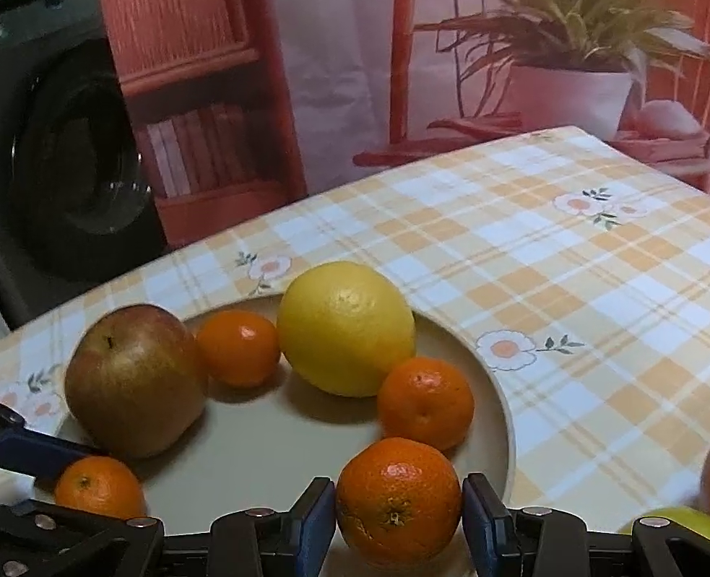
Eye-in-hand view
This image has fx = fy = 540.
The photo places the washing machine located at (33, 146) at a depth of 79.5 cm.
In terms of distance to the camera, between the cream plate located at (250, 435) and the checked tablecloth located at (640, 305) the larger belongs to the checked tablecloth.
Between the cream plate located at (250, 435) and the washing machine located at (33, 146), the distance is 83.1 cm.
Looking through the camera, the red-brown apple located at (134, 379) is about 19.5 cm away.
